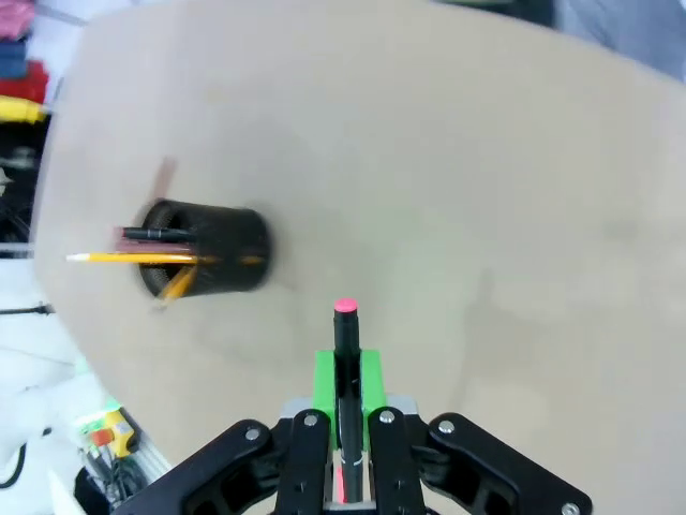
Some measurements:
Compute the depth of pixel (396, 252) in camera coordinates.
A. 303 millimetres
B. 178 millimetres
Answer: A
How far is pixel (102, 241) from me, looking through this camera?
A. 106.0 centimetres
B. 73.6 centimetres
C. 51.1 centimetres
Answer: C
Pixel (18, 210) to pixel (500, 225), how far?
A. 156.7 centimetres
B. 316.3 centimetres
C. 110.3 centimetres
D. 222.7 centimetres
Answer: B
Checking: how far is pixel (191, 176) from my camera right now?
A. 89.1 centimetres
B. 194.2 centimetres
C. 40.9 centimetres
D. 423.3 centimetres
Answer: C
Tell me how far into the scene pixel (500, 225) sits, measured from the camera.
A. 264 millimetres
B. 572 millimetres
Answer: A
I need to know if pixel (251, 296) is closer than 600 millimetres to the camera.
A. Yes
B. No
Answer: A
